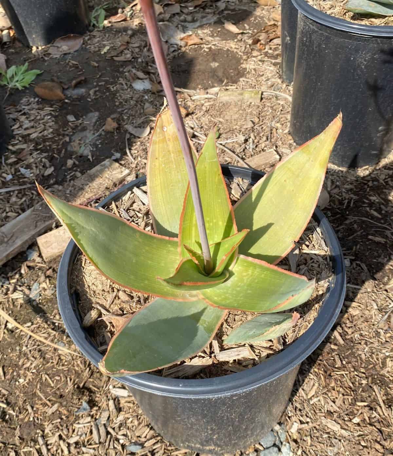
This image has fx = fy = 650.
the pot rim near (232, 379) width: 25.0 centimeters
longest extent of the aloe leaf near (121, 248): 18.3 centimeters
